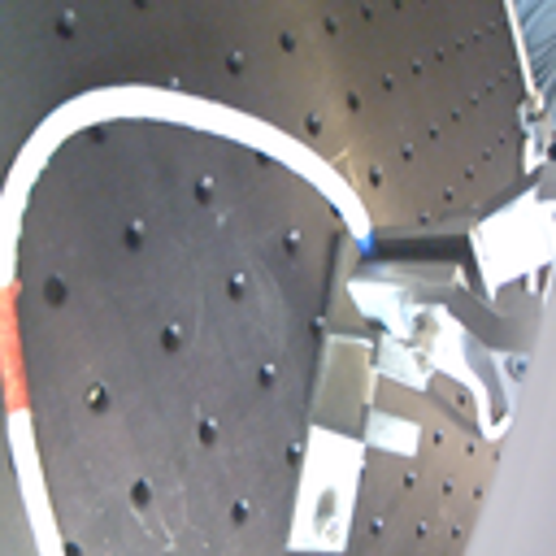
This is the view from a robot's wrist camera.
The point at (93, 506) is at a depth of 11.4 cm.
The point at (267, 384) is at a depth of 15.0 cm.
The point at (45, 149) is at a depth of 10.2 cm.
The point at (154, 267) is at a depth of 12.8 cm.
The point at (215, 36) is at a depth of 14.1 cm.
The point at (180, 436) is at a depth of 13.1 cm.
